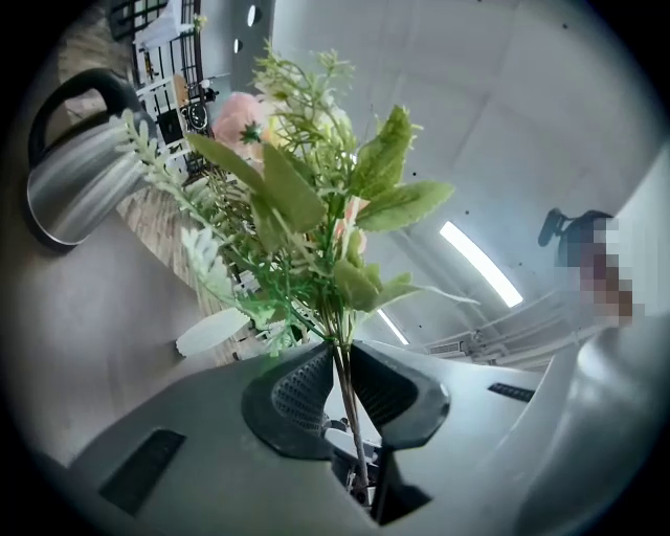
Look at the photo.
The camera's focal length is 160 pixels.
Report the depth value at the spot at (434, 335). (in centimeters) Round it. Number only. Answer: 306
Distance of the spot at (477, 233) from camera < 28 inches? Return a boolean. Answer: false
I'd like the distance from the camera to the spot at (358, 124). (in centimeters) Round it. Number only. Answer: 236
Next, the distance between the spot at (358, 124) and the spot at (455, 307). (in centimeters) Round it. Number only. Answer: 379
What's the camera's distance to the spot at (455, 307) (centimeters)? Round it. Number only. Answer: 242
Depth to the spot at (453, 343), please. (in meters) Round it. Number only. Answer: 2.14
